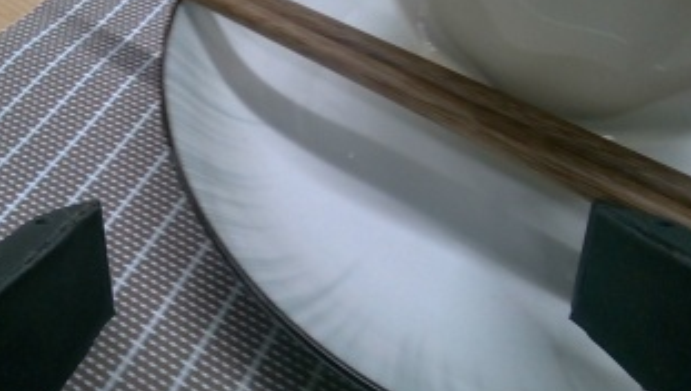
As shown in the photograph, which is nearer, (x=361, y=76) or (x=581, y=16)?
(x=581, y=16)

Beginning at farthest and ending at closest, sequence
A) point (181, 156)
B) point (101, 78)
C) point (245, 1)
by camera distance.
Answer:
point (101, 78), point (245, 1), point (181, 156)

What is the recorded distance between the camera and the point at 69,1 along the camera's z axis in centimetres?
15.7

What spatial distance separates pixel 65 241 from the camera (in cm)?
6.8

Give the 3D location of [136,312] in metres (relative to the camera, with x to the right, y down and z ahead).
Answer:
(-0.049, 0.027, 0.108)

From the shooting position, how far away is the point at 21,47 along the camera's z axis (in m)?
0.14

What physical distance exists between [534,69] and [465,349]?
0.186 ft

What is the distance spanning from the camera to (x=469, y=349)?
102 millimetres

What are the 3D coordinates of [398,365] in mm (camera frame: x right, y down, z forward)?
(9, 31, 89)

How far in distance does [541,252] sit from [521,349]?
2.6 cm

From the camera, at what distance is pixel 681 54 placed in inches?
3.11

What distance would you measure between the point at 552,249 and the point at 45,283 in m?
0.11

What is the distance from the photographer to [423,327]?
0.341 feet

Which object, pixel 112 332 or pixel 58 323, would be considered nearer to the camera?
pixel 58 323

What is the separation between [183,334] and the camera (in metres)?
0.11

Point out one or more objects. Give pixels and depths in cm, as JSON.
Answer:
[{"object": "chopstick", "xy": [449, 96], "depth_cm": 10.3}, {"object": "white plate", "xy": [361, 292], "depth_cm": 10.5}]

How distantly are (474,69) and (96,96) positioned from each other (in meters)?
0.11

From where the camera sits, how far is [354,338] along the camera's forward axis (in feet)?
0.29
